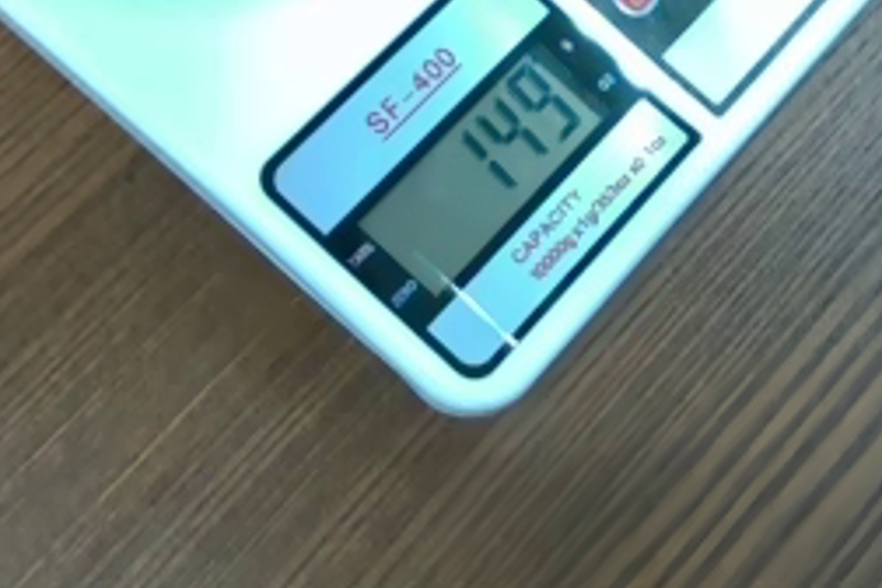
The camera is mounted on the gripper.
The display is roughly 2.0 centimetres across.
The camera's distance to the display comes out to 21.6 centimetres.
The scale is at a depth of 21.8 centimetres.
